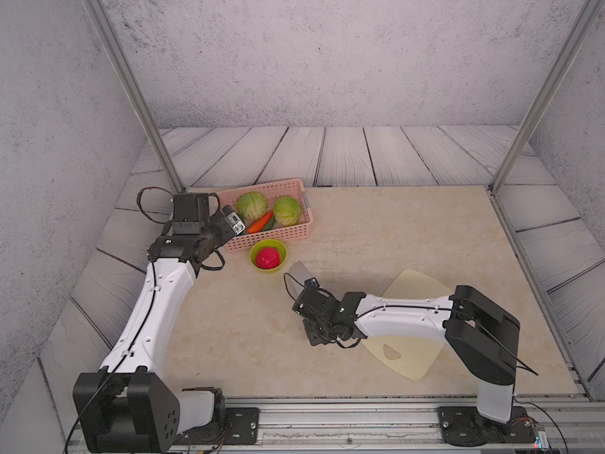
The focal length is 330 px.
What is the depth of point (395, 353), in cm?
85.0
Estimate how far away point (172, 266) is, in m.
0.521
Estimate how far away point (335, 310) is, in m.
0.683
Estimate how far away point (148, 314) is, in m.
0.461
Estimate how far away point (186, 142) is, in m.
1.120
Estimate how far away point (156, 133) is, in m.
1.072
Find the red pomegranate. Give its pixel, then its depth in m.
(268, 258), 0.967 m
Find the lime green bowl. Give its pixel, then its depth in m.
(256, 246), 1.016 m
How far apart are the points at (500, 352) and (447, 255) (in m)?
0.600
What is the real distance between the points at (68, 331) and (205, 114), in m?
0.676
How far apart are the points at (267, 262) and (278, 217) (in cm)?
16.7
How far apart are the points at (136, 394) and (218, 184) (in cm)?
95.8
